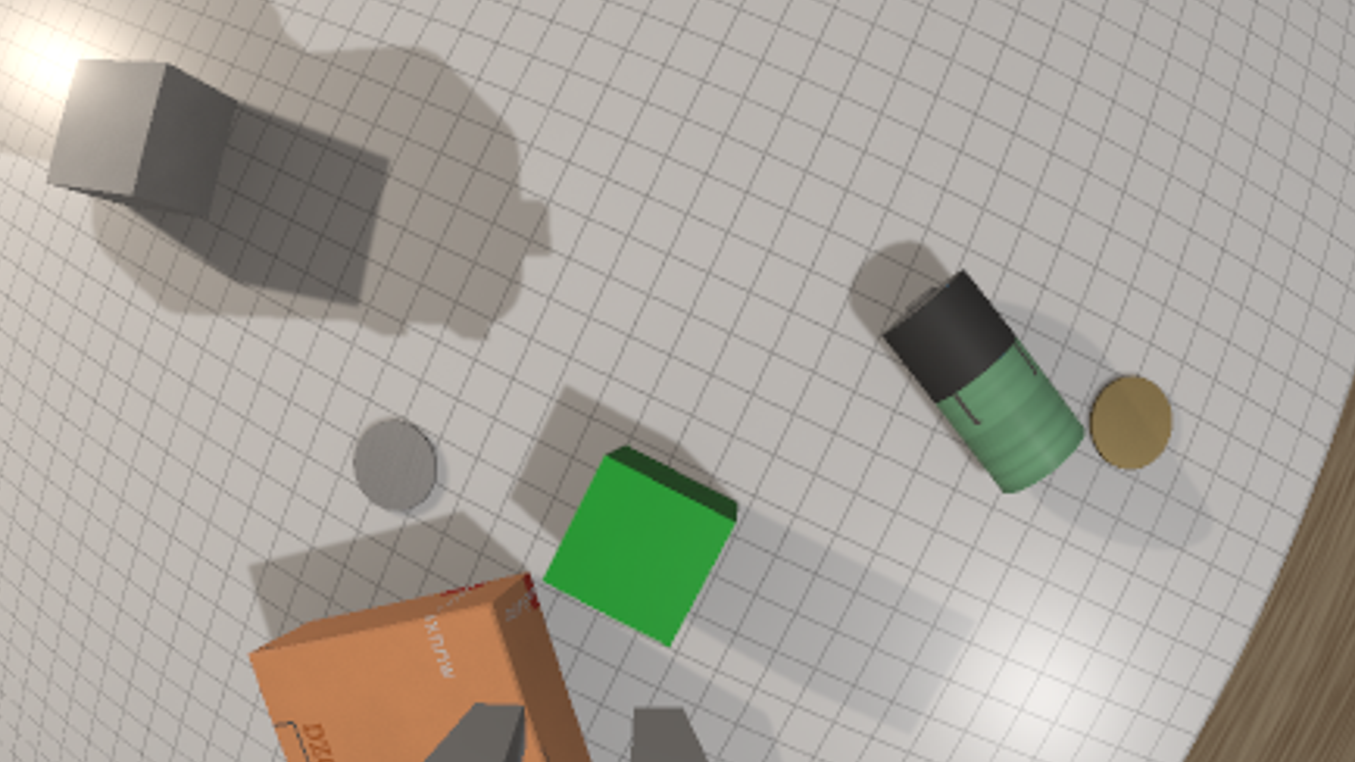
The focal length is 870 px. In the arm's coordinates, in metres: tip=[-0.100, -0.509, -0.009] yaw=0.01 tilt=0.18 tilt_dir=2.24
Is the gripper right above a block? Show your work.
Block: pixel (641, 544)
Going straight down, the gripper lands at: (654, 577)
Offset right in the image ≈ -0.003 m
Offset up in the image ≈ 0.007 m
Image right, in the arm's axes = (cos(yaw), sin(yaw)) = (cos(0.01), sin(0.01)) = (1.000, 0.010)
Image up, in the arm's axes = (-sin(yaw), cos(yaw)) = (-0.010, 1.000)
Move = offset right × image right + offset up × image up = -0.003 × (1.000, 0.010) + 0.007 × (-0.010, 1.000) = (-0.003, 0.007) m
Target = tip + move = (-0.100, -0.509) + (-0.003, 0.007) = (-0.103, -0.502) m
Distance to move = √((-0.003)² + 0.007²) = 0.008 m
Lined up (within 0.02 m)? 0.008 < 0.02, so yes
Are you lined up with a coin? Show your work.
Coin: pixel (394, 466)
Going straight down, the gripper lands at: (654, 577)
Offset right in the image ≈ -0.075 m
Offset up in the image ≈ 0.020 m
Image right, in the arm's axes = (cos(yaw), sin(yaw)) = (cos(0.01), sin(0.01)) = (1.000, 0.010)
Image up, in the arm's axes = (-sin(yaw), cos(yaw)) = (-0.010, 1.000)
Move = offset right × image right + offset up × image up = -0.075 × (1.000, 0.010) + 0.020 × (-0.010, 1.000) = (-0.075, 0.019) m
Target = tip + move = (-0.100, -0.509) + (-0.075, 0.019) = (-0.175, -0.490) m
Distance to move = √((-0.075)² + 0.019²) = 0.077 m
Lined up (within 0.02 m)? 0.077 ≥ 0.02, so no
